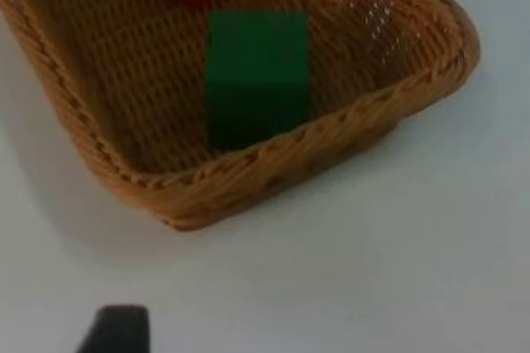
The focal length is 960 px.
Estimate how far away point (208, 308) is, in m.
0.440
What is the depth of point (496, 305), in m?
0.434
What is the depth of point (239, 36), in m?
0.461
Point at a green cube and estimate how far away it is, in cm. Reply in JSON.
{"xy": [257, 50], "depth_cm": 45.4}
